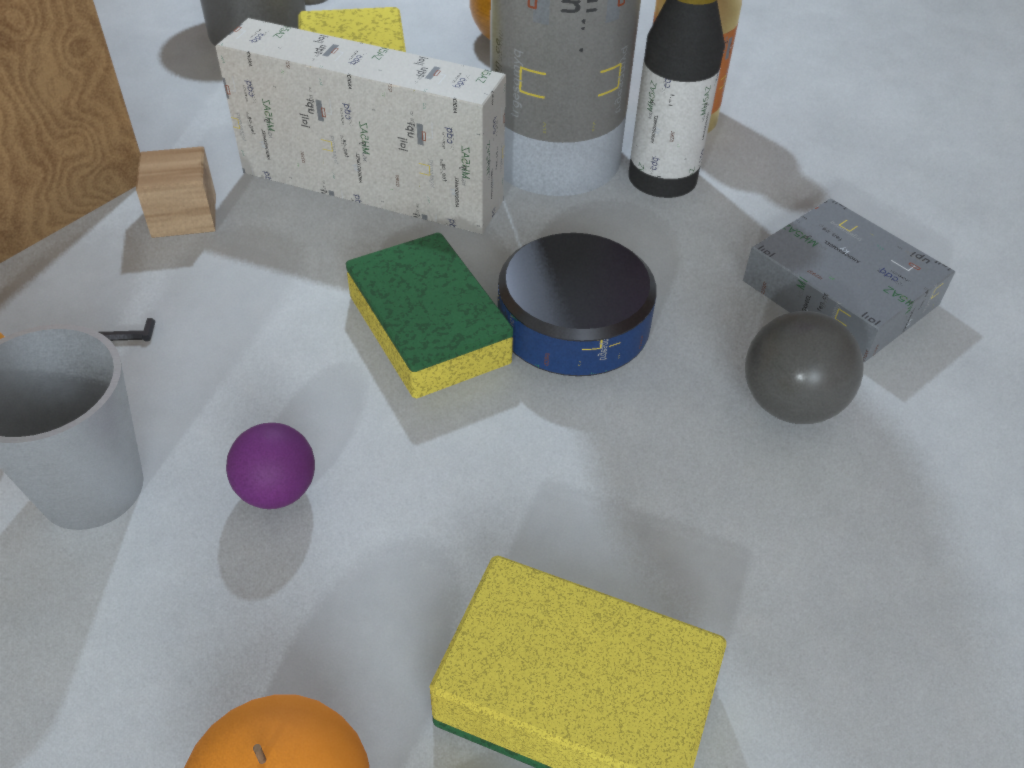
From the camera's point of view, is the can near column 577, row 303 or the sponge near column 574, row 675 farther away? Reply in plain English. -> Out of the sponge near column 574, row 675 and the can near column 577, row 303, the one further from the camera is the can.
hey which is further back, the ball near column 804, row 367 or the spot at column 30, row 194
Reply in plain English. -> Of the ball near column 804, row 367 and the spot at column 30, row 194, the one sitting further away is the spot at column 30, row 194.
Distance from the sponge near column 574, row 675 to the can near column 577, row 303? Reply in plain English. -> A string stretched from the can near column 577, row 303 to the sponge near column 574, row 675 would measure 204 mm.
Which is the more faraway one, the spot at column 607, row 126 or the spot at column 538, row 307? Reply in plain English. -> In terms of distance to the camera, between the spot at column 607, row 126 and the spot at column 538, row 307 the larger belongs to the spot at column 607, row 126.
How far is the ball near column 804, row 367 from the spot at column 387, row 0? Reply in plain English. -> From the ball near column 804, row 367 to the spot at column 387, row 0 it is 516 mm.
